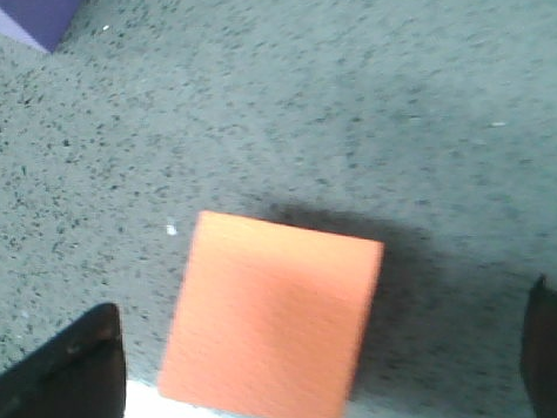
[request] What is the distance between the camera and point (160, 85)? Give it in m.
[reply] 0.264 meters
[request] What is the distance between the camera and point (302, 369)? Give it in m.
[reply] 0.178 meters
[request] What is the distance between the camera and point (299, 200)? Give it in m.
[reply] 0.249 meters
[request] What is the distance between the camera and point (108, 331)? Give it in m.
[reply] 0.107 meters
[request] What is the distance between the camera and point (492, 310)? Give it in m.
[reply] 0.233 meters
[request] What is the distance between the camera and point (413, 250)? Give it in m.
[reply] 0.240 meters
